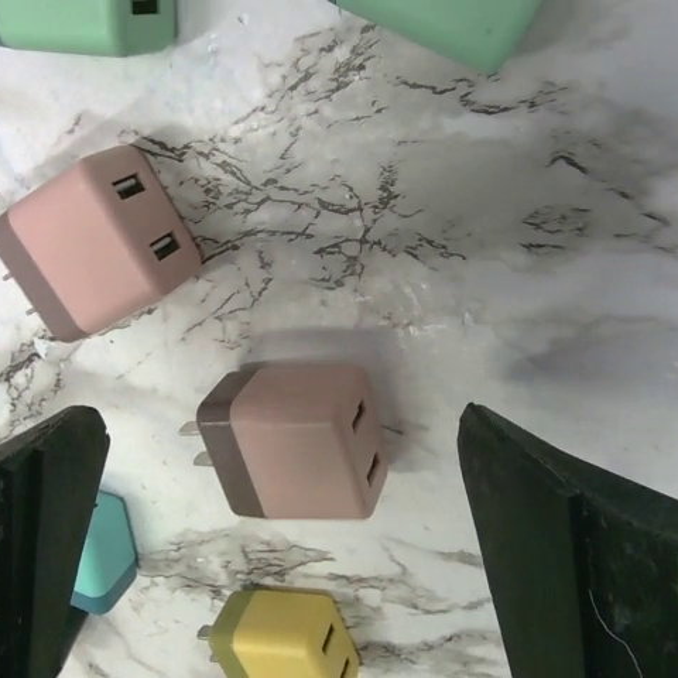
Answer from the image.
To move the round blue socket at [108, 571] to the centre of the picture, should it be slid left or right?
right
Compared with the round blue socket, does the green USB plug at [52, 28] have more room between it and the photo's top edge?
no
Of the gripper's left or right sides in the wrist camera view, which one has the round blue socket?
left
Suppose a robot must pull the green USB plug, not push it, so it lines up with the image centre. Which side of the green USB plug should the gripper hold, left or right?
right
